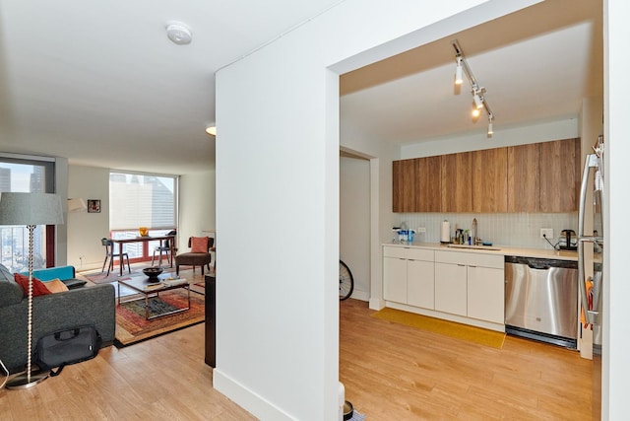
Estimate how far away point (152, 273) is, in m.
4.266
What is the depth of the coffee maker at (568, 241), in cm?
334.8
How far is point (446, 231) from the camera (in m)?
4.168
